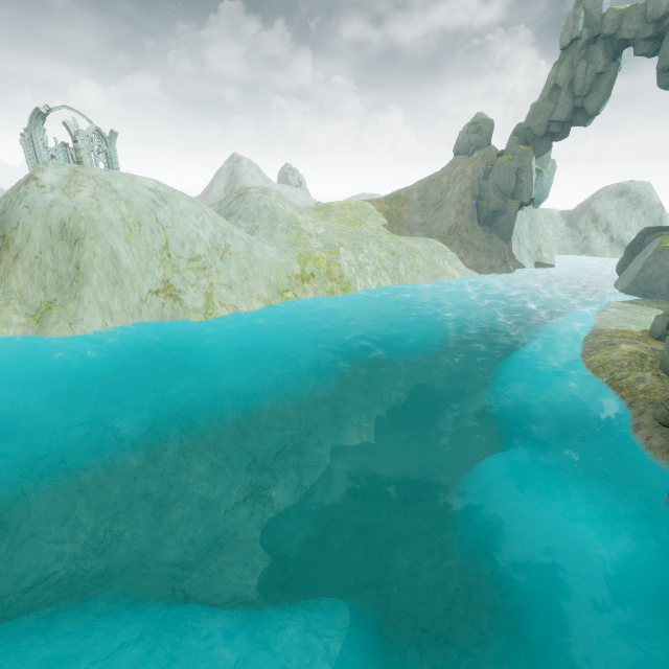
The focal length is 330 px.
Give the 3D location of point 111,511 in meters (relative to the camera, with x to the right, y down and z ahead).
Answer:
(-10.04, 7.97, 15.05)

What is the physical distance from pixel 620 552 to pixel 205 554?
15.2 meters

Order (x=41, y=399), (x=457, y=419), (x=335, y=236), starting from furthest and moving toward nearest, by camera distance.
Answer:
(x=335, y=236), (x=457, y=419), (x=41, y=399)

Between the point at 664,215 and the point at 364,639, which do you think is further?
the point at 664,215

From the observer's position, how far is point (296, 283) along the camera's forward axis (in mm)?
27938

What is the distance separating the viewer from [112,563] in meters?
13.6

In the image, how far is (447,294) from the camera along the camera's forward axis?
3494cm

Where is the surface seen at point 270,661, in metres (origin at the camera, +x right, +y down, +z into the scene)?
(-1.56, 7.91, 8.10)

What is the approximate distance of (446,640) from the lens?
34.0 feet

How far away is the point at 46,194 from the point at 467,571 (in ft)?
92.4

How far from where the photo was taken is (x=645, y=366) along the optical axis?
16.5 metres

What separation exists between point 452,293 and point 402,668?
31135 mm

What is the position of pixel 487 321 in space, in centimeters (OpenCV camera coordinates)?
(1621, -138, 3541)

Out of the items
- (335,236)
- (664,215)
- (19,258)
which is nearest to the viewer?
(19,258)

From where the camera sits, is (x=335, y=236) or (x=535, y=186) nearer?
(x=335, y=236)

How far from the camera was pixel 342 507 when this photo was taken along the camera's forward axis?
17.2 m

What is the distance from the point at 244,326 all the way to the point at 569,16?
50387mm

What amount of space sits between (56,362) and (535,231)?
55.7 m

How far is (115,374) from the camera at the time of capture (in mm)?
19141

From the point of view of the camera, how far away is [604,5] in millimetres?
36281

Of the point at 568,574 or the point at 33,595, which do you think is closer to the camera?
the point at 568,574

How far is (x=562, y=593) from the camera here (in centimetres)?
1000

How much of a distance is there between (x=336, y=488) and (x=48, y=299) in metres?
19.5
